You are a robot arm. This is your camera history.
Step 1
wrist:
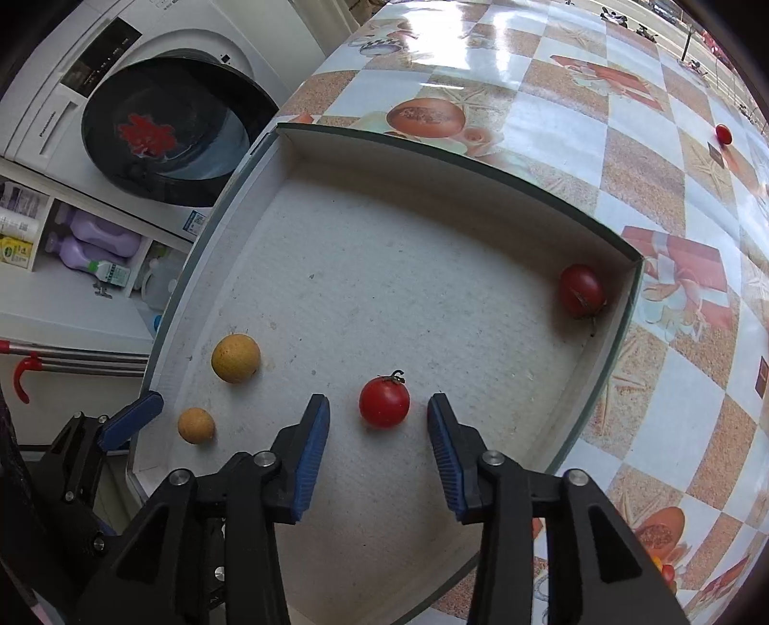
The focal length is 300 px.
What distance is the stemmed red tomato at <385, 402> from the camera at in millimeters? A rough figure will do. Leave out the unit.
117
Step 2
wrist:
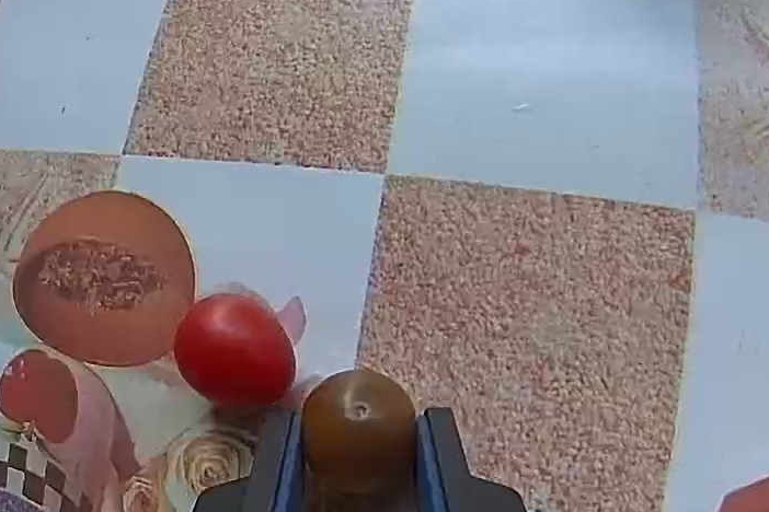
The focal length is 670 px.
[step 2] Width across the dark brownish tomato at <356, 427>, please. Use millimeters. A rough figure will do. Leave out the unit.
20
